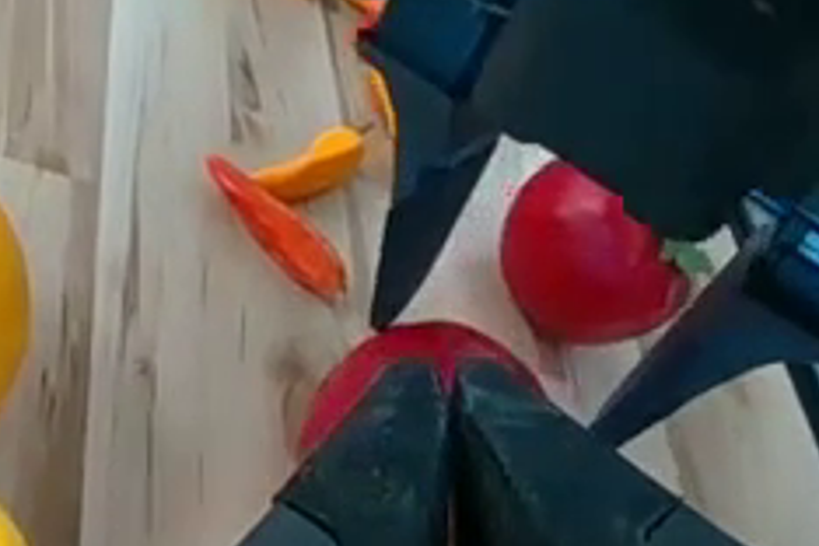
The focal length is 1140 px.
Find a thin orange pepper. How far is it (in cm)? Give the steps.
Pixel: (285, 232)
Edges: (209, 158), (342, 292)
Size in pixels = √((342 - 209)² + (292 - 158)²) = 189 px
Actual size ≈ 5.9 cm
Depth = focal length · actual size / size in pixels = 1140 · 5.9 / 189 = 35.6 cm
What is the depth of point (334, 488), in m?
0.08
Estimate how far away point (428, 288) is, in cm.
38.6
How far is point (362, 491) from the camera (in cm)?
7.6
